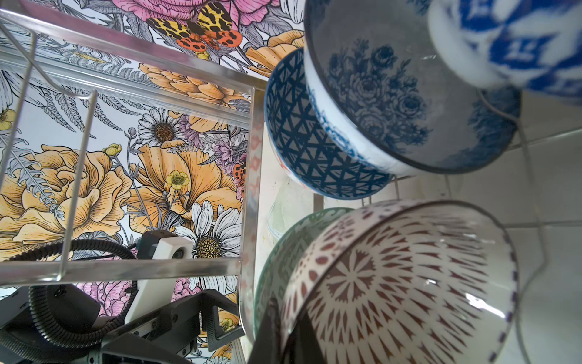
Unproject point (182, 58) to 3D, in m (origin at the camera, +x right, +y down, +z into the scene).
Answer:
(-0.086, -0.106, 0.172)

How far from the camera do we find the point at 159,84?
1.874 ft

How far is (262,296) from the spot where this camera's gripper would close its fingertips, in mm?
35

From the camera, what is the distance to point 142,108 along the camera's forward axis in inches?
24.22

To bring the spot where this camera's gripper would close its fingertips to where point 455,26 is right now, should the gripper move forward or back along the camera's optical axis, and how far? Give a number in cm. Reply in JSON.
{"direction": "back", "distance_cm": 2.7}

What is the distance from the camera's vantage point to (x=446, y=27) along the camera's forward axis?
0.07 meters

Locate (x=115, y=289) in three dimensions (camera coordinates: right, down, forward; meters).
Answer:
(-0.525, 0.278, 0.626)

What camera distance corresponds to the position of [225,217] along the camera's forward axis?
74.2cm

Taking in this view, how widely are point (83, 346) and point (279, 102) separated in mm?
286

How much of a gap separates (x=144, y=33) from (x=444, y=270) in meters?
0.52

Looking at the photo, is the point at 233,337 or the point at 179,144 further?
the point at 179,144

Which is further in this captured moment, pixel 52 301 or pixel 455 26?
pixel 52 301

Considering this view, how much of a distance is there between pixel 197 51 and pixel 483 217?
1.561 ft

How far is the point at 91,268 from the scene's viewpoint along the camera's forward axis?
13.2cm

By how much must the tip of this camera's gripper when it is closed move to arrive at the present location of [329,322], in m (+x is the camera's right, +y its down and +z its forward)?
(0.027, 0.021, 0.026)

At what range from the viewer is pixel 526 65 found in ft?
0.18

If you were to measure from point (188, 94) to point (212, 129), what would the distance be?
123 millimetres

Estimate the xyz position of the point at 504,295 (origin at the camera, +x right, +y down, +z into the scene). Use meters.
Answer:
(0.106, 0.046, 0.098)

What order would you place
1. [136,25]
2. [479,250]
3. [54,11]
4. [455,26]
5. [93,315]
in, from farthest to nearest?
[136,25], [93,315], [54,11], [479,250], [455,26]

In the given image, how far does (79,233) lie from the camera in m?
0.58

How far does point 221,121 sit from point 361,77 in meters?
0.64

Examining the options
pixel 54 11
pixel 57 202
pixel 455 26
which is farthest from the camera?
pixel 57 202

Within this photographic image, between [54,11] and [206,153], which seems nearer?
[54,11]

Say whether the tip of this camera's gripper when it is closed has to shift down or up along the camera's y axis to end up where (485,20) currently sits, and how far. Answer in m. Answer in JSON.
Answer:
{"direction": "up", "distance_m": 0.093}

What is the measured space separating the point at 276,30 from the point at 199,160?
493mm

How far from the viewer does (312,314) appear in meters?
0.11

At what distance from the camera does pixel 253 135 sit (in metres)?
0.19
